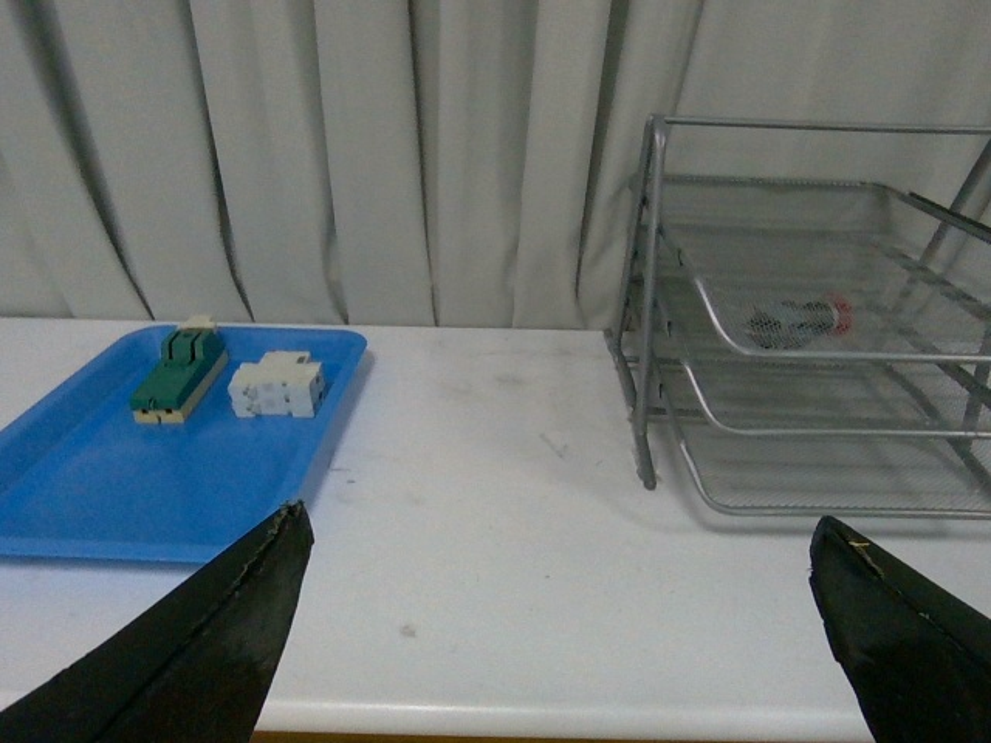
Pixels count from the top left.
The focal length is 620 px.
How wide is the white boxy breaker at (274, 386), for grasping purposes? About 8.5cm
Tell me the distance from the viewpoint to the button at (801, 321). About 41.2cm
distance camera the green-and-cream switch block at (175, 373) About 59.0cm
